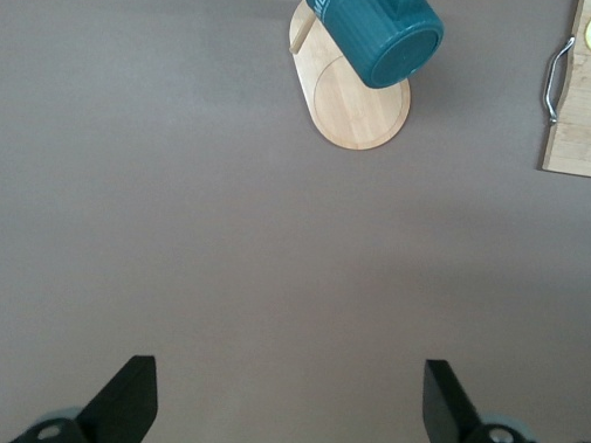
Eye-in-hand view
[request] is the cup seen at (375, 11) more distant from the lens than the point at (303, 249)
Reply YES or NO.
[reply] NO
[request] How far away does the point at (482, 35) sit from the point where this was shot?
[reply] Around 58.4 cm.
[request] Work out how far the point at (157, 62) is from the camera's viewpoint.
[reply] It's 62.2 cm away.
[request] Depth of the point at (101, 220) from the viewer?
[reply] Its depth is about 66.7 cm.
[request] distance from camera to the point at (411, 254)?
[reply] Looks like 64.4 cm.
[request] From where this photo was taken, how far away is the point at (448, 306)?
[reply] 65.3 cm from the camera.
